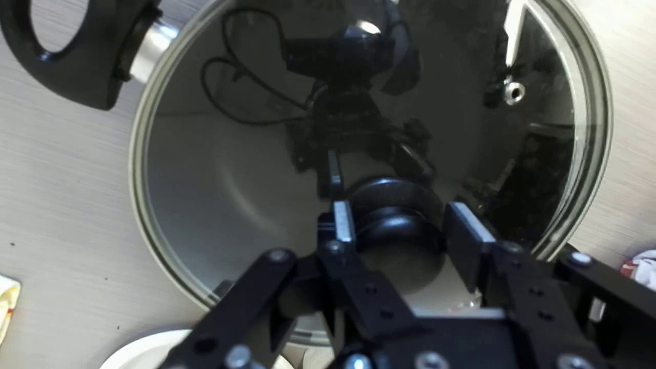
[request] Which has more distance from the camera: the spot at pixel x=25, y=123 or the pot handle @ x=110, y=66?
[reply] the spot at pixel x=25, y=123
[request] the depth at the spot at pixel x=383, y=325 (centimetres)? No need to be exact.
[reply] about 9 centimetres
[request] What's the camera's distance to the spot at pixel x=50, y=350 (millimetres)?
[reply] about 395 millimetres
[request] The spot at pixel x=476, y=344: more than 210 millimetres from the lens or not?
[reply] no
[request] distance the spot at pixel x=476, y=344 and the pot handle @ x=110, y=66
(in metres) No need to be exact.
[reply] about 0.19 metres
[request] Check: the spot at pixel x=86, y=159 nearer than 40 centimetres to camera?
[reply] yes
